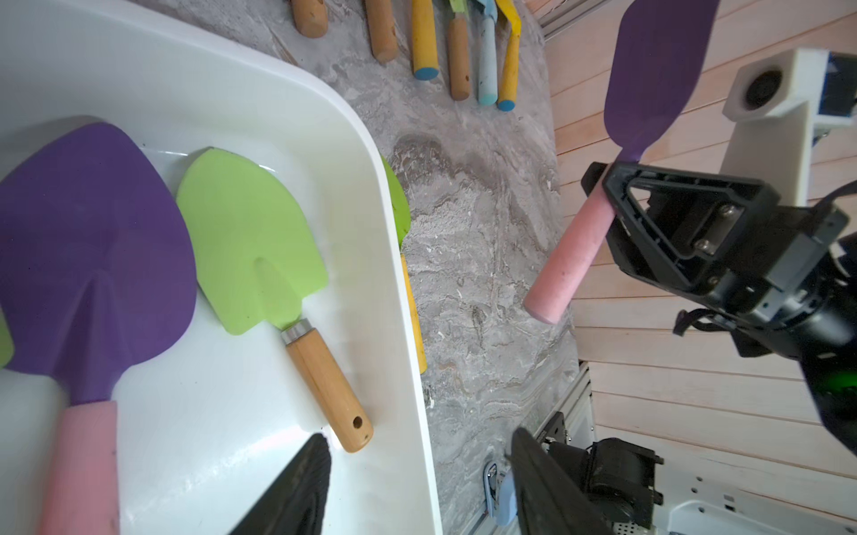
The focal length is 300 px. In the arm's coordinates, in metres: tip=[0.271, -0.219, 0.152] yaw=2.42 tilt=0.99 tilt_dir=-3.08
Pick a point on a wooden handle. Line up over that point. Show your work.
Wooden handle: pixel (319, 370)
Spot straight below the gripper: (264, 387)
Gap right in the image ≈ 0.025 m
Gap up in the image ≈ 0.008 m
Image right, in the arm's axes = (cos(yaw), sin(yaw)) = (cos(2.42), sin(2.42)) = (-0.751, 0.661)
Image up, in the arm's axes = (-sin(yaw), cos(yaw)) = (-0.661, -0.751)
Move = gap right * image right + gap up * image up = 0.025 * (-0.751, 0.661) + 0.008 * (-0.661, -0.751) = (-0.024, 0.011) m
Goal = tip + move = (0.271, -0.219) + (-0.024, 0.011) = (0.247, -0.208) m
Length of the move = sqrt((-0.024)^2 + 0.011^2) = 0.026 m
Lined up already (within 0.02 m)? 0.026 >= 0.02, so no
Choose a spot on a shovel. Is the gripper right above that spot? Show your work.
Shovel: pixel (260, 266)
Spot straight below the gripper: (264, 387)
Gap right in the image ≈ -0.011 m
Gap up in the image ≈ 0.068 m
Image right, in the arm's axes = (cos(yaw), sin(yaw)) = (cos(2.42), sin(2.42)) = (-0.751, 0.661)
Image up, in the arm's axes = (-sin(yaw), cos(yaw)) = (-0.661, -0.751)
Move = gap right * image right + gap up * image up = -0.011 * (-0.751, 0.661) + 0.068 * (-0.661, -0.751) = (-0.037, -0.058) m
Goal = tip + move = (0.271, -0.219) + (-0.037, -0.058) = (0.234, -0.277) m
Length of the move = sqrt((-0.037)^2 + (-0.058)^2) = 0.069 m
Lined up (within 0.02 m)? 0.069 >= 0.02, so no
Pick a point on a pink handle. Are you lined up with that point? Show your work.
Pink handle: pixel (587, 224)
Spot straight below the gripper: (264, 387)
Gap right in the image ≈ 0.112 m
Gap up in the image ≈ 0.088 m
Image right, in the arm's axes = (cos(yaw), sin(yaw)) = (cos(2.42), sin(2.42)) = (-0.751, 0.661)
Image up, in the arm's axes = (-sin(yaw), cos(yaw)) = (-0.661, -0.751)
Move = gap right * image right + gap up * image up = 0.112 * (-0.751, 0.661) + 0.088 * (-0.661, -0.751) = (-0.142, 0.008) m
Goal = tip + move = (0.271, -0.219) + (-0.142, 0.008) = (0.129, -0.211) m
Length of the move = sqrt((-0.142)^2 + 0.008^2) = 0.142 m
Lined up (within 0.02 m)? 0.142 >= 0.02, so no
